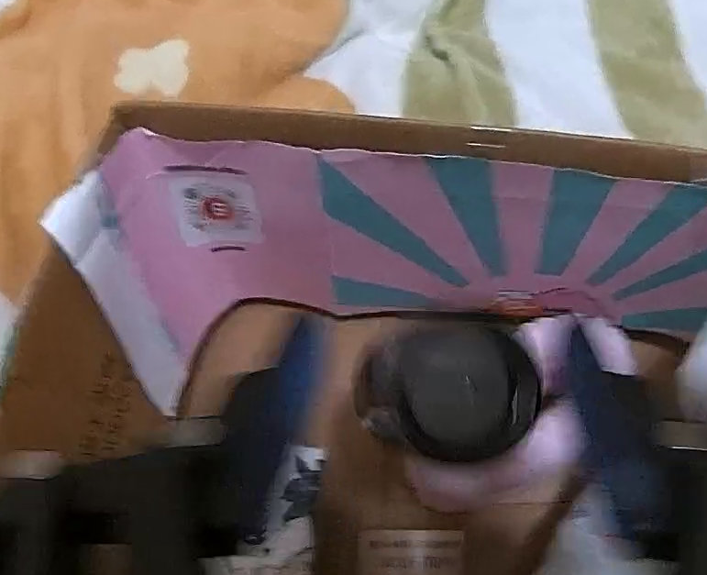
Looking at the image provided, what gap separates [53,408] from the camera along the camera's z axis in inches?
5.03

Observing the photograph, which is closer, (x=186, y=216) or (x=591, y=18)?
(x=186, y=216)

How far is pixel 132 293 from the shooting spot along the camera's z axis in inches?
6.29

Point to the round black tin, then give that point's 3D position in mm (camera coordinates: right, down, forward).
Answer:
(459, 399), at (18, 20, 97)

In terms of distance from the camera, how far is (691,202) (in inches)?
5.69

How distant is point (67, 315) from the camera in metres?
0.134

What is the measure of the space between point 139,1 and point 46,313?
9.27 inches

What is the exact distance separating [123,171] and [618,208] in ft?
0.480

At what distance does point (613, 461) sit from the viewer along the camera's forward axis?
7.5 centimetres

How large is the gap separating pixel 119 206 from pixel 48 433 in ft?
0.219

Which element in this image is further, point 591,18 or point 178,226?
point 591,18

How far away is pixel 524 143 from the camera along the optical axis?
0.142 meters

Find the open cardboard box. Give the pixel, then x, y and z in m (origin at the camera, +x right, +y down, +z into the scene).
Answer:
(533, 142), at (0.048, -0.038, 0.141)

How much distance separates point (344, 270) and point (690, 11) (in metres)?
0.346

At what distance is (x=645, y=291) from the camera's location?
18.3 cm

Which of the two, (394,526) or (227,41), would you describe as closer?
(394,526)

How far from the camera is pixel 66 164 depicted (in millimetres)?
221

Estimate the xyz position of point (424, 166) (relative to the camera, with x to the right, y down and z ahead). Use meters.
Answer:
(0.019, -0.033, 0.150)

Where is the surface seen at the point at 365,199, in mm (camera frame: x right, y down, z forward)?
(3, -26, 163)
